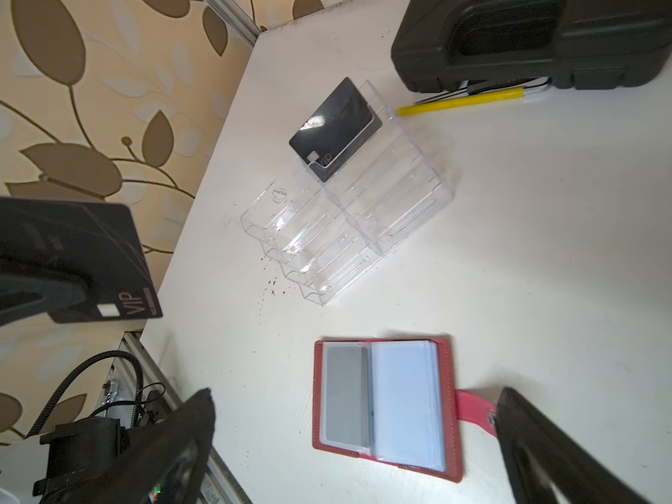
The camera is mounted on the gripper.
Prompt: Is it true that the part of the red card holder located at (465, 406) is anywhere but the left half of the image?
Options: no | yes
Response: yes

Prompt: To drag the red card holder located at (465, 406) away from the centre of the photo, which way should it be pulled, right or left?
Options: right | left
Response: right

